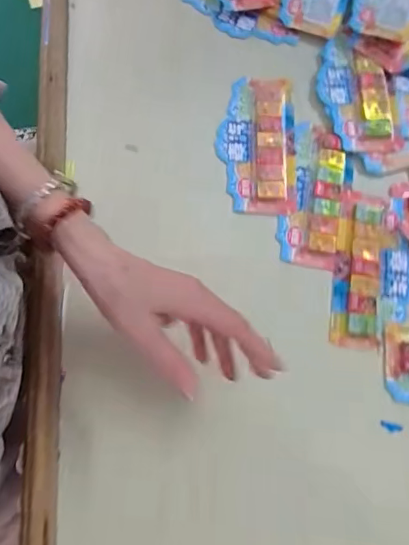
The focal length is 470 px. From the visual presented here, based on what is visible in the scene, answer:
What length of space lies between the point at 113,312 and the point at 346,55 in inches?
13.93

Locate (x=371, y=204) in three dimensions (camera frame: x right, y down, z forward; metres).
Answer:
(0.163, -0.071, 0.462)

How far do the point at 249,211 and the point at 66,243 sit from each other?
0.637 feet

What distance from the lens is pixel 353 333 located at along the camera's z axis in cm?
45.3

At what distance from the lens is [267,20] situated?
468mm

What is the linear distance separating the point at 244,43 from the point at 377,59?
0.458 feet

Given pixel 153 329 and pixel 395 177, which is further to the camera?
pixel 395 177

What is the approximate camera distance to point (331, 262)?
0.46 meters

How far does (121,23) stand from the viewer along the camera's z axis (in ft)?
1.54

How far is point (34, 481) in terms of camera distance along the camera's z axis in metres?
0.43

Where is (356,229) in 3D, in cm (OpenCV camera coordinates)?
(14.5, -4.5, 45.7)

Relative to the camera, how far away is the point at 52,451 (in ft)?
1.43

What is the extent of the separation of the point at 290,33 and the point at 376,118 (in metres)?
0.13

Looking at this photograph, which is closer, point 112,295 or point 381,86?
point 112,295

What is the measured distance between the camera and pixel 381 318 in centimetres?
46.0

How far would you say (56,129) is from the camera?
442 mm

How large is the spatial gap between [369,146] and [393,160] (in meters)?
0.03

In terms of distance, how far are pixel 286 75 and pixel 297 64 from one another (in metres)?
0.02

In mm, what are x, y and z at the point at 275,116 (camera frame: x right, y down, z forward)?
(73, -162, 459)

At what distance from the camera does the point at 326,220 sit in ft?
1.49
